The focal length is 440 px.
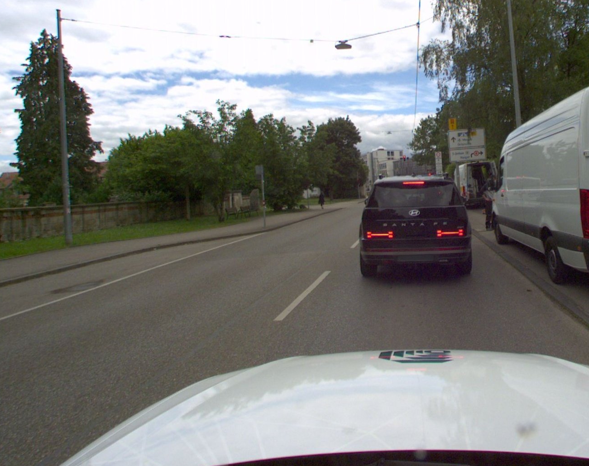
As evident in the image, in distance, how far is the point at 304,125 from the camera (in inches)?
1445

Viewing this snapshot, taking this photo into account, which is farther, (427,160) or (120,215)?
(427,160)

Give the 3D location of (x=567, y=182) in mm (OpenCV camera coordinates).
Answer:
(3428, -591, 4884)

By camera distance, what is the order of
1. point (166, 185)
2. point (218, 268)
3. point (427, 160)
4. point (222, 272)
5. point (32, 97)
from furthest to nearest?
point (427, 160) → point (32, 97) → point (166, 185) → point (218, 268) → point (222, 272)

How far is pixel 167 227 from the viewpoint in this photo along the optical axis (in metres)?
24.9

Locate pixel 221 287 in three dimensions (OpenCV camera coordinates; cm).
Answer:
(-107, 84, 782)

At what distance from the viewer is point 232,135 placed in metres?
26.9

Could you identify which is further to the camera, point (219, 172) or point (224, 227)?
point (219, 172)

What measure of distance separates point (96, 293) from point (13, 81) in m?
52.0

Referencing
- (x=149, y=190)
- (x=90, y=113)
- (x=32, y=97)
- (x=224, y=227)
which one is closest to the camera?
(x=224, y=227)

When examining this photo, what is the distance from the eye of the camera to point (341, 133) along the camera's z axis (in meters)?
59.6

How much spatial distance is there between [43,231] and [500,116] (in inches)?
807

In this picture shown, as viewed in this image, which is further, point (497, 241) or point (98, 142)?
point (98, 142)

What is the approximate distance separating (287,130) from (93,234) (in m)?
16.9

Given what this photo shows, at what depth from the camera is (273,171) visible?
115ft

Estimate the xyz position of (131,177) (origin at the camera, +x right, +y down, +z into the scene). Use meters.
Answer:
(-10.08, -3.71, 32.10)

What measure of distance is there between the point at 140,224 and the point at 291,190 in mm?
10736

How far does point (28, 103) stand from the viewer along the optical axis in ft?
171

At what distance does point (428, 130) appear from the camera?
60.2 m

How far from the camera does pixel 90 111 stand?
182ft

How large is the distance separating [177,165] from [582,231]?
27182 mm

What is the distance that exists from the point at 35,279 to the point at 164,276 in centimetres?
360

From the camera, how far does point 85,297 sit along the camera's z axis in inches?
350
